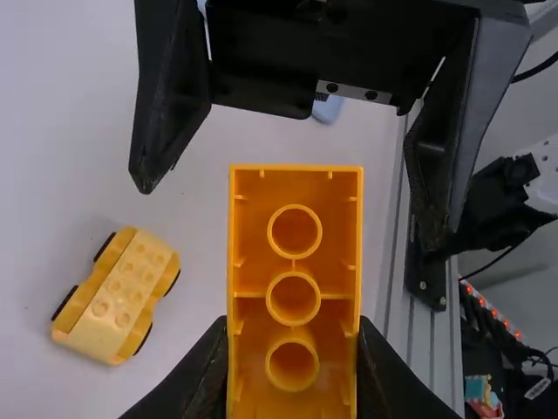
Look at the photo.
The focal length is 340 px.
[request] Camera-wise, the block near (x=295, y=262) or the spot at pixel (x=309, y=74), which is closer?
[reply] block near (x=295, y=262)
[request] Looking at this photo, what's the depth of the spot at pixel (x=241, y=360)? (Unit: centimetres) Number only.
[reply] 8.7
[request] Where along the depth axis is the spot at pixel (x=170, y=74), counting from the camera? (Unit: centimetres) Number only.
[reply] 11.3
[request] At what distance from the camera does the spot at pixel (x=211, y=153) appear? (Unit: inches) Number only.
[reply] 15.0
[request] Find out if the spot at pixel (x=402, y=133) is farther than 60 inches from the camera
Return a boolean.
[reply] false
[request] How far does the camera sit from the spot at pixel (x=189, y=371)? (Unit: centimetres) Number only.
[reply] 6.3
